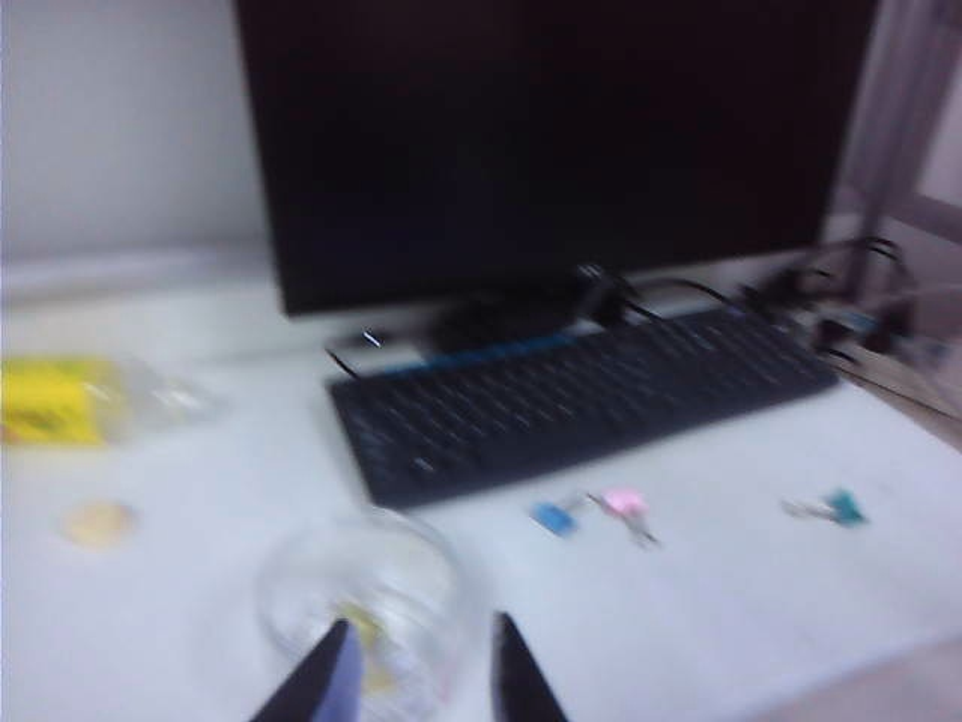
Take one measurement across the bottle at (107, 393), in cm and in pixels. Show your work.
Physical span ≈ 6.4 cm
Edges: (107, 358), (107, 442)
Span in pixels = 442 - 358 = 84 px
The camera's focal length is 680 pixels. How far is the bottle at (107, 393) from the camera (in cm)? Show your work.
Depth = focal length × physical span / span in pixels = 680 × 6.4 / 84 = 51.8 cm
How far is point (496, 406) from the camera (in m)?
0.54
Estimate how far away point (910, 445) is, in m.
0.56
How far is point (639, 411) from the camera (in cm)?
55.3
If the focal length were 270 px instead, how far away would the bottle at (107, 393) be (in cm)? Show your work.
Depth = focal length × physical span / span in pixels = 270 × 6.4 / 84 = 20.6 cm
